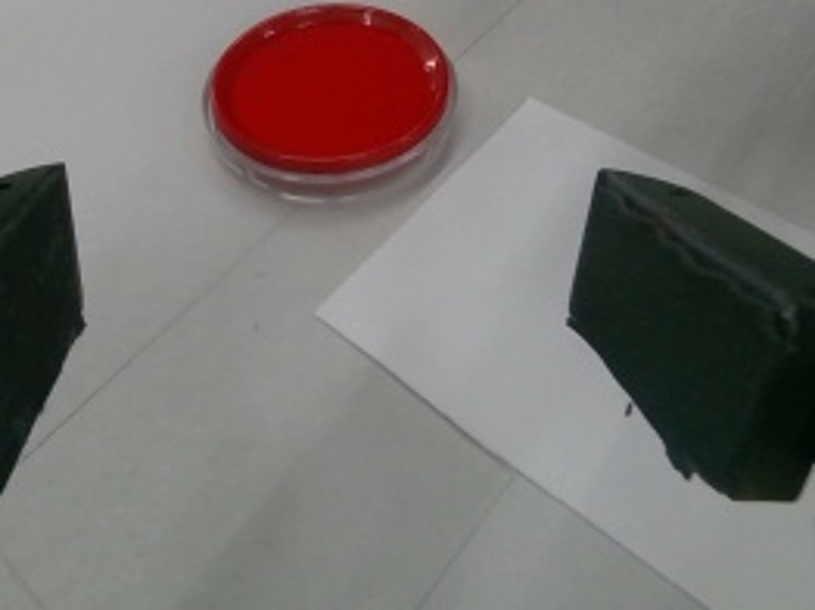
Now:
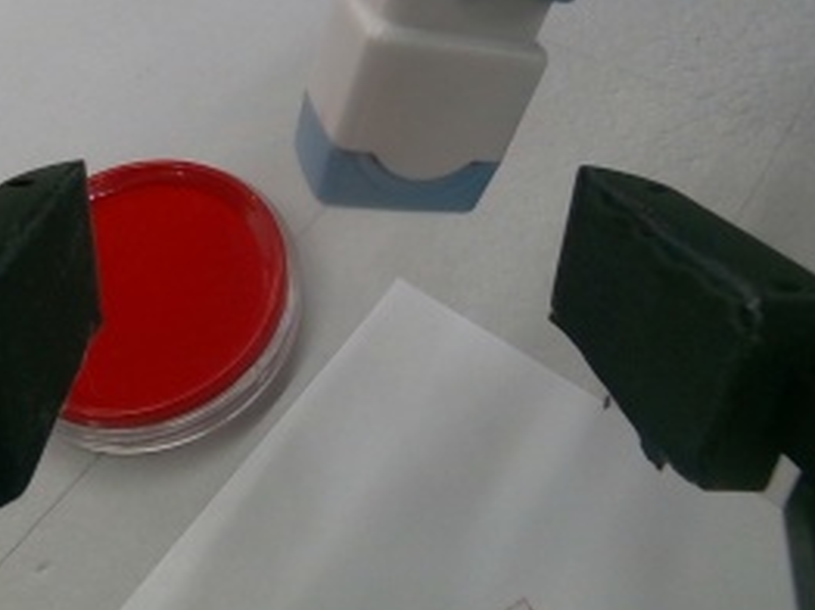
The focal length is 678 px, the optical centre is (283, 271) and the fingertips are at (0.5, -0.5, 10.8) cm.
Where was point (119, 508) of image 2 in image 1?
[313, 239]
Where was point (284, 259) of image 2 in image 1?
[446, 77]
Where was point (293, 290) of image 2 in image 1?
[453, 99]
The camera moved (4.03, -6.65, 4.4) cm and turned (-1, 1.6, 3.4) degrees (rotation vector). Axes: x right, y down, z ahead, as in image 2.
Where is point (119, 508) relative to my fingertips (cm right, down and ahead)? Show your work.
Same point in image 1: (313, 239)
Lens distortion: small
Without the rotation = (313, 239) rotated by (1, -1.6, -3.4) degrees = (292, 226)
Disparity in y = 226 − 508 = -282 px
Pixels from centre = 226 − 271 = -45 px
Depth = (focal length × move down − pixels from centre × move ahead) / disparity = (678 × (-6.65) − (-45) × 4.4) / (-282) = (-4508.7 − (-198)) / (-282) = -4310.7 / (-282) = 15.3 cm
Right of the camera = (x − centre x) × depth / focal length = (119 − 283) × 15.3 / 678 = -3.7 cm
Down from the camera = (y − centre y) × depth / focal length = (508 − 271) × 15.3 / 678 = 5.3 cm
From the fingertips = (right, down, depth) − fingertips = (-3.7, 5.3, 15.3) − (0.5, -0.5, 10.8) = (-4.2, 5.8, 4.5) cm
Between the fingers? no
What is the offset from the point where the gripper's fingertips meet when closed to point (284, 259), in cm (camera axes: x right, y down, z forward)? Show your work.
Same point in image 1: (446, 77)
Lens distortion: small
Without the rotation = (446, 77) rotated by (1, -1.6, -3.4) degrees = (415, 57)
Disparity in y = 57 − 259 = -202 px
Pixels from centre = 57 − 271 = -214 px
Depth = (focal length × move down − pixels from centre × move ahead) / disparity = (678 × (-6.65) − (-214) × 4.4) / (-202) = (-4508.7 − (-941.6)) / (-202) = -3567.1 / (-202) = 17.7 cm
Right of the camera = (x − centre x) × depth / focal length = (284 − 283) × 17.7 / 678 = 0.0 cm
Down from the camera = (y − centre y) × depth / focal length = (259 − 271) × 17.7 / 678 = -0.3 cm
From the fingertips = (right, down, depth) − fingertips = (0.0, -0.3, 17.7) − (0.5, -0.5, 10.8) = (-0.5, 0.2, 6.9) cm
Between the fingers? no
